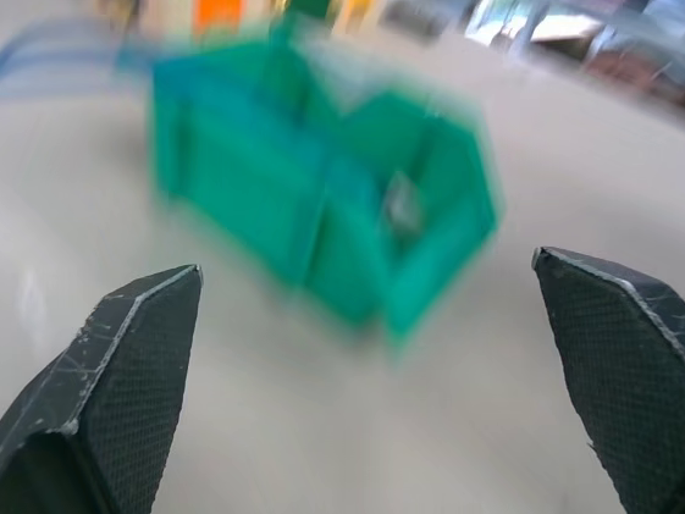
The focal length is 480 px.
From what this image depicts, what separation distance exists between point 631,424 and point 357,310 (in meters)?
0.132

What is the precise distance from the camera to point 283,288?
0.685 feet

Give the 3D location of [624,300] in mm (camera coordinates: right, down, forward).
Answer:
(42, 7, 73)

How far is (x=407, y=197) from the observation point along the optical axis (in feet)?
0.896

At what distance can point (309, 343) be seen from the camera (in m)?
0.186

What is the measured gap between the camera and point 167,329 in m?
0.079

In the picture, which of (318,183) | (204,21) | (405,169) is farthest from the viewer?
(204,21)

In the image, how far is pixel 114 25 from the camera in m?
0.371

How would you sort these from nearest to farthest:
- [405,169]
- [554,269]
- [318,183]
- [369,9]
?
[554,269] → [318,183] → [405,169] → [369,9]

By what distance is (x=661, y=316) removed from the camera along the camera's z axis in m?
0.069

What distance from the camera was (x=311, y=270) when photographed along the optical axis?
204 millimetres

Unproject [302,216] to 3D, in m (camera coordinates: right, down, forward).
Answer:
(-0.016, -0.016, 0.194)

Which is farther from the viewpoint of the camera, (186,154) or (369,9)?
(369,9)

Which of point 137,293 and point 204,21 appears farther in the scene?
point 204,21

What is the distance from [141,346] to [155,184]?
7.08 inches

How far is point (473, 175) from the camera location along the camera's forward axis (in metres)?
0.250

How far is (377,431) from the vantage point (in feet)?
0.541

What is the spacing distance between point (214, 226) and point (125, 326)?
162 mm

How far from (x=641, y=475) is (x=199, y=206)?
200 millimetres

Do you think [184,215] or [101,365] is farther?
[184,215]

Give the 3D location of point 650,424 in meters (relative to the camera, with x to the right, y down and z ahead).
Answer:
(0.043, 0.023, 0.068)
